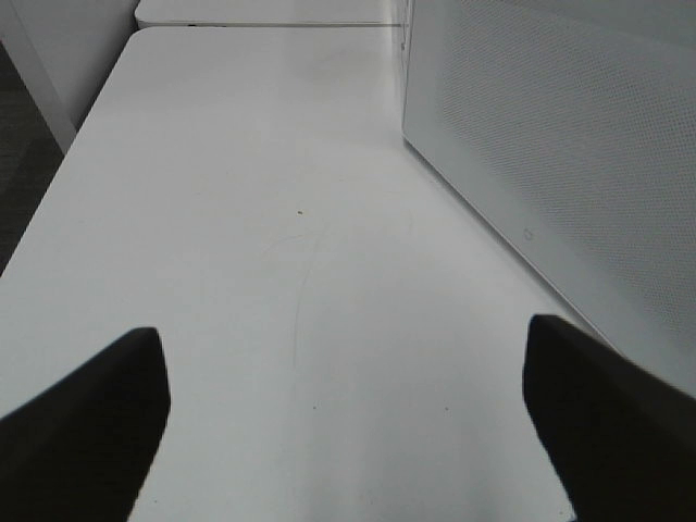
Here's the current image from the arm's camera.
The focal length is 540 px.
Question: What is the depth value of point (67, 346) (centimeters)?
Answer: From the viewpoint of this photo, point (67, 346) is 40.8 centimeters away.

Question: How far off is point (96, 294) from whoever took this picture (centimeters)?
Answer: The distance from the camera to point (96, 294) is 43.9 centimeters.

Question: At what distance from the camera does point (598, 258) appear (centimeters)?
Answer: The range from the camera to point (598, 258) is 37.1 centimeters.

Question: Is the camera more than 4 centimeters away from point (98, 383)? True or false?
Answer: True.

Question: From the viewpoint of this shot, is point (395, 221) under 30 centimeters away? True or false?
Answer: False.

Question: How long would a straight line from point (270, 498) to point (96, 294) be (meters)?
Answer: The straight-line distance between point (270, 498) and point (96, 294) is 0.220 meters.

